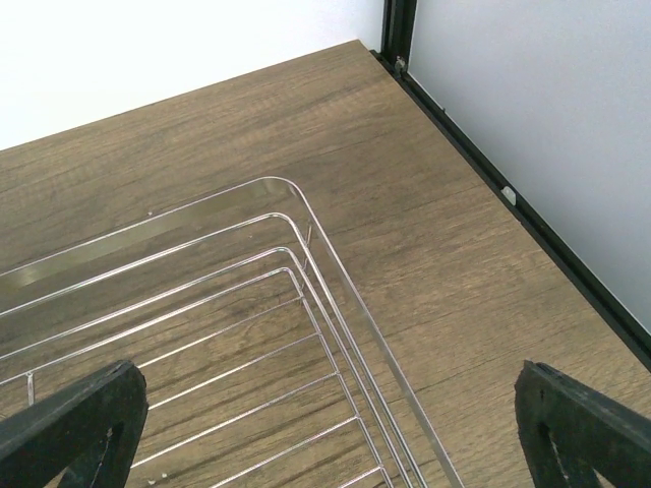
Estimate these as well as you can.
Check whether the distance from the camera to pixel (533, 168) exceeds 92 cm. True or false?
false

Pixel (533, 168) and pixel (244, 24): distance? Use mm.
345 mm

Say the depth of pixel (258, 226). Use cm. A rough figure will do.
36 cm

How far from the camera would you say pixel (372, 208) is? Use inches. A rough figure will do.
14 in

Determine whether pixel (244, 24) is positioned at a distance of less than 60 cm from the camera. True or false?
true

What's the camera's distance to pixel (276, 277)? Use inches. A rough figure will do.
13 in

